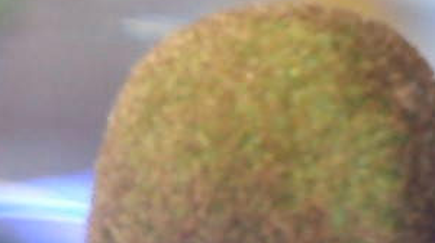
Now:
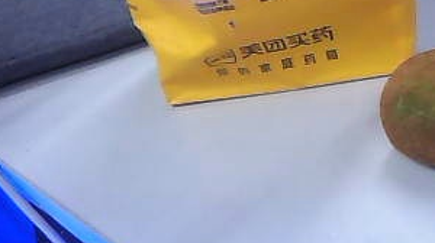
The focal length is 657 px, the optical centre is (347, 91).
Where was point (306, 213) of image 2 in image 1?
out of view
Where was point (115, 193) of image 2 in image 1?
out of view
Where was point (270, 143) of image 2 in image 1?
out of view
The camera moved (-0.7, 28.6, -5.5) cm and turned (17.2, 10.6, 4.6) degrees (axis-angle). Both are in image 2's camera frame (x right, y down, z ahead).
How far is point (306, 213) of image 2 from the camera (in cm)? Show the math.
Match in image 1: out of view, so can't triangulate
Depth ≈ 30.9 cm
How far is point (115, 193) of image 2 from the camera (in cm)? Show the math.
Match in image 1: out of view, so can't triangulate
Depth ≈ 34.8 cm
